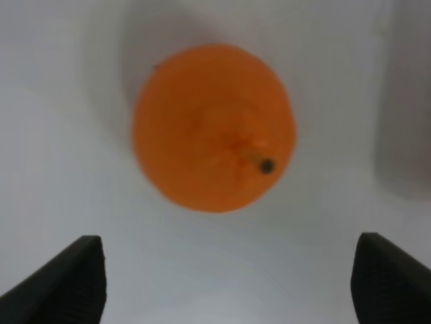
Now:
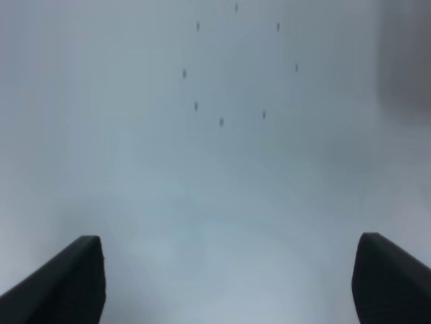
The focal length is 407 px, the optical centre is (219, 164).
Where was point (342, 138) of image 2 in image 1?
[330, 201]
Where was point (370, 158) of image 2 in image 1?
[361, 224]
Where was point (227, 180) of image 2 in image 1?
[188, 249]
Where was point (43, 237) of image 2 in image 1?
out of view
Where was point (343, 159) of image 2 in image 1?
[329, 225]
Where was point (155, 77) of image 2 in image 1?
[96, 121]
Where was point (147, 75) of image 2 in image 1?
[86, 118]
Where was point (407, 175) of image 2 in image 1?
[401, 243]
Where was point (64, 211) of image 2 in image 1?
out of view
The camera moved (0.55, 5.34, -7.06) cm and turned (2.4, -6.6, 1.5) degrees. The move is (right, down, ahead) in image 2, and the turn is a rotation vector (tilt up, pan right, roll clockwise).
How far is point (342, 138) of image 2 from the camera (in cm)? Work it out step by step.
Match in image 1: (330, 201)
Lens distortion: small
With the camera's turn undone = (330, 201) rotated by (-2.4, 6.6, -1.5) degrees = (384, 216)
Parallax in y = 216 - 138 = 78 px
Pixels from centre = 216 - 164 = 52 px
Depth = (focal length · move down - pixels from centre · move ahead) / parallax = (407 · 5.34 - 52 · (-7.06)) / 78 = (2173.38 - (-367.12)) / 78 = 2540.5 / 78 = 32.6 cm
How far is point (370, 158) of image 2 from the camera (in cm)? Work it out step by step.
Match in image 1: (361, 224)
Lens distortion: small
With the camera's turn undone = (361, 224) rotated by (-2.4, 6.6, -1.5) degrees = (419, 240)
Parallax in y = 240 - 158 = 82 px
Pixels from centre = 240 - 164 = 76 px
Depth = (focal length · move down - pixels from centre · move ahead) / parallax = (407 · 5.34 - 76 · (-7.06)) / 82 = (2173.38 - (-536.56)) / 82 = 2709.94 / 82 = 33.0 cm
